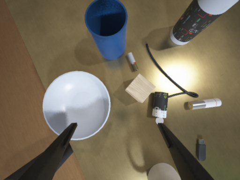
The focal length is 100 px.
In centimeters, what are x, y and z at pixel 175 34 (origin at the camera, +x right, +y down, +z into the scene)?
(14.4, -14.2, 25.7)

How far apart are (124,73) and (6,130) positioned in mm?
1523

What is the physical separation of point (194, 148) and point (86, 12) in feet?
1.303

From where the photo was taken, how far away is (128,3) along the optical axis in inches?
11.45

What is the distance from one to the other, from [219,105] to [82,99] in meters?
0.349

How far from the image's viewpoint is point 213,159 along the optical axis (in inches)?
10.13

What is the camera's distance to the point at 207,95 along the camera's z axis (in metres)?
0.268

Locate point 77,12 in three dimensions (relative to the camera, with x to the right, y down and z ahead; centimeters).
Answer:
(-12.6, -23.0, 29.4)

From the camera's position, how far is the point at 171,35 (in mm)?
277

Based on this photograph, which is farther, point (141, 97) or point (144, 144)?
point (144, 144)

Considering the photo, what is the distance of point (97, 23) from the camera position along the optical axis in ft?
0.741

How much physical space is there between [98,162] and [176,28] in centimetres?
39.8

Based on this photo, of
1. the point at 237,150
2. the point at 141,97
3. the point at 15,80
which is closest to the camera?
the point at 141,97

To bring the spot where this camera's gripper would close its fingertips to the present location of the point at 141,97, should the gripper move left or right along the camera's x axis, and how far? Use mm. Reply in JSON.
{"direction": "right", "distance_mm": 49}

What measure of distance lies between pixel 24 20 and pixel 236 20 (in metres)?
0.611

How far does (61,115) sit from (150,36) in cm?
32.4

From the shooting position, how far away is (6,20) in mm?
1141

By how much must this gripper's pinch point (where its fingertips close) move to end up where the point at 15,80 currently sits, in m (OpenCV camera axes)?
(-1.146, -0.151, 0.959)

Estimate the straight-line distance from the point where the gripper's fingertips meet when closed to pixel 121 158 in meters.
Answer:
0.188

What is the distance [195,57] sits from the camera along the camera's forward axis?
275mm

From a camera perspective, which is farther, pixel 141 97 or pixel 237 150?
pixel 237 150

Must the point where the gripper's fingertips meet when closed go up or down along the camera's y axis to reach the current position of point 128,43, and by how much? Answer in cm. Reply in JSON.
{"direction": "up", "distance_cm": 17.7}

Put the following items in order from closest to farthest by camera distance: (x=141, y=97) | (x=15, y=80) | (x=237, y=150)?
(x=141, y=97) < (x=237, y=150) < (x=15, y=80)

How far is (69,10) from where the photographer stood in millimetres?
294

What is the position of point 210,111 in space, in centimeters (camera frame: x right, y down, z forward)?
(24.0, 5.7, 26.5)

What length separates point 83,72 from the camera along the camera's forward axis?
0.236 meters
